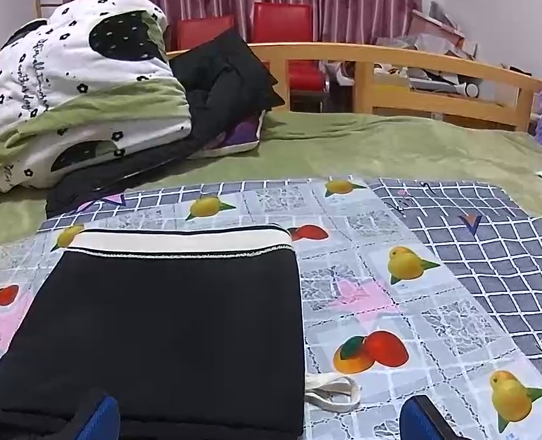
depth at the point at <192, 312> (millimetres): 356
true distance the point at <526, 336> to the point at <313, 37> (millimetres): 2210
distance from the point at <192, 312> to the point at <235, 303> (millimetres): 44
distant one of the point at <235, 303>, the point at <469, 222>: point at <469, 222>
sensor-to-point at <313, 37> distance (millimetres): 2154
the point at <362, 331> depth estimate (millimetres): 391
depth to the point at <526, 336> (millimetres): 367
